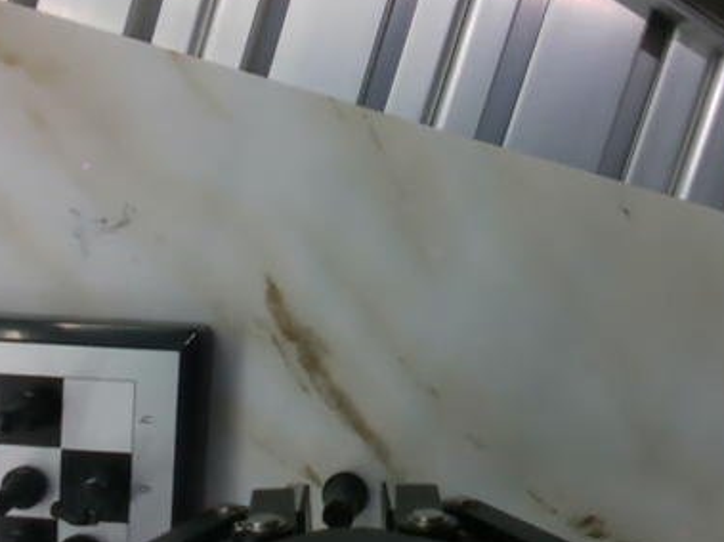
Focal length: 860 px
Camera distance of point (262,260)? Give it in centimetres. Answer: 27.8
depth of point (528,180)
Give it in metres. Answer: 0.271
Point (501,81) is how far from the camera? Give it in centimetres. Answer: 27.2
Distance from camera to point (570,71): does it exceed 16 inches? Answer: Nope
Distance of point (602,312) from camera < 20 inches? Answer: Yep
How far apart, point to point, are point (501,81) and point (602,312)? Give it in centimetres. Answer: 8.0
